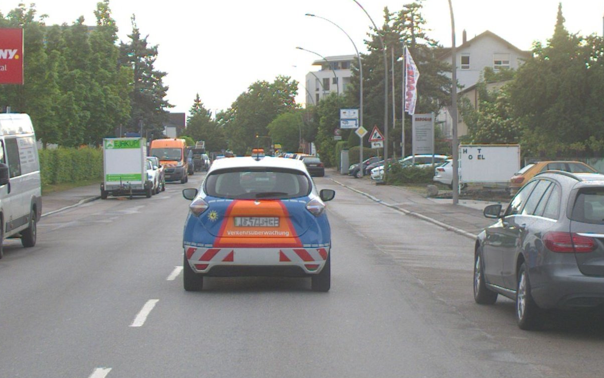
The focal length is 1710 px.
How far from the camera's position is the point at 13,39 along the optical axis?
61713 mm

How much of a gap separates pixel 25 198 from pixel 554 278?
15706 mm

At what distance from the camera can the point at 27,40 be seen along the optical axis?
203 feet

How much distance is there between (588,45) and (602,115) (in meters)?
3.05

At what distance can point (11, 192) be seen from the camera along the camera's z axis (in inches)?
1093

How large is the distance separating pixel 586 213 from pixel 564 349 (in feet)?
4.58

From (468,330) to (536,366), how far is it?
253 cm

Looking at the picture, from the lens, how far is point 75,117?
7588 centimetres

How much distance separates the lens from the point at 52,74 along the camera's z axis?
224 feet

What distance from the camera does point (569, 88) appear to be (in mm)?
66355

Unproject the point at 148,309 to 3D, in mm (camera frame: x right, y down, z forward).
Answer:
(-1646, 1281, 18275)

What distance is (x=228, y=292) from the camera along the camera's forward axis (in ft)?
62.8

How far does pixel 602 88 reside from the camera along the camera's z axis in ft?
221

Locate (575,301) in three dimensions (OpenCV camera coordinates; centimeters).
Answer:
(237, 97, 1480)

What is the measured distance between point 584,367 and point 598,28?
5587 centimetres

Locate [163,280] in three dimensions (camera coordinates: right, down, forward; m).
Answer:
(-1.73, 1.13, 21.39)

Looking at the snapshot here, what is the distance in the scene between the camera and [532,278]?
15797 millimetres

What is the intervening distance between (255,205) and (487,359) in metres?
6.02
